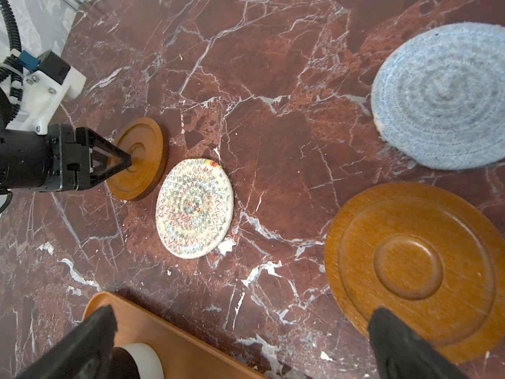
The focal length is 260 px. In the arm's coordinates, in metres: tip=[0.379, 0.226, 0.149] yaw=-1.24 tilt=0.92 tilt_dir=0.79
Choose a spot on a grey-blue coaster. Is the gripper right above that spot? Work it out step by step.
Grey-blue coaster: at (462, 87)
Spot straight below the gripper: (322, 289)
Error right in the image ≈ 0.116 m
Error up in the image ≈ 0.132 m
Image right, in the arm's axes = (cos(yaw), sin(yaw)) = (cos(-1.24), sin(-1.24)) = (0.325, -0.946)
Image up, in the arm's axes = (-sin(yaw), cos(yaw)) = (0.946, 0.325)
Move = error right · image right + error up · image up = 0.116 · (0.325, -0.946) + 0.132 · (0.946, 0.325) = (0.163, -0.067) m
New position = tip + move = (0.379, 0.226) + (0.163, -0.067) = (0.542, 0.159) m
Distance to move = √(0.163² + (-0.067)²) = 0.176 m
Lined up (within 0.02 m)? 0.176 ≥ 0.02, so no
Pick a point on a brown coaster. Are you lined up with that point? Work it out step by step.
Brown coaster: at (419, 258)
Spot straight below the gripper: (322, 289)
Error right in the image ≈ 0.069 m
Error up in the image ≈ 0.022 m
Image right, in the arm's axes = (cos(yaw), sin(yaw)) = (cos(-1.24), sin(-1.24)) = (0.325, -0.946)
Image up, in the arm's axes = (-sin(yaw), cos(yaw)) = (0.946, 0.325)
Move = error right · image right + error up · image up = 0.069 · (0.325, -0.946) + 0.022 · (0.946, 0.325) = (0.043, -0.058) m
New position = tip + move = (0.379, 0.226) + (0.043, -0.058) = (0.422, 0.168) m
Distance to move = √(0.043² + (-0.058)²) = 0.072 m
Lined up (within 0.02 m)? 0.072 ≥ 0.02, so no
